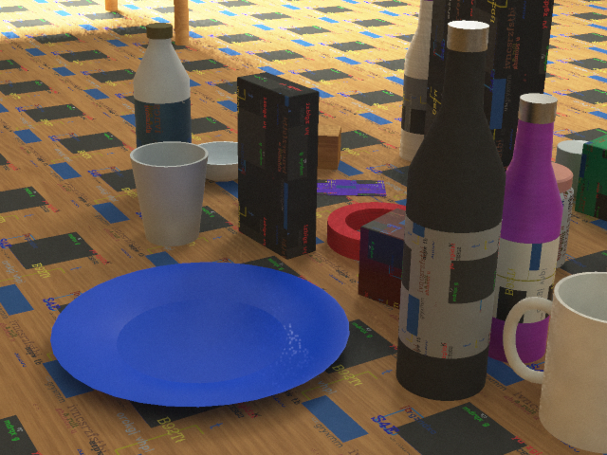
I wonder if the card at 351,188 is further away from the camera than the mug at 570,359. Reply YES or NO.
YES
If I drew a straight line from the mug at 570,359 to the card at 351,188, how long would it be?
~0.557 metres
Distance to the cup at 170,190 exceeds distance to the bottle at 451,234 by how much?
~0.296 metres
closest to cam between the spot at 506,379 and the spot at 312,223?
the spot at 506,379
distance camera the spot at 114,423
~0.794 metres
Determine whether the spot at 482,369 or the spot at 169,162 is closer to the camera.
the spot at 482,369
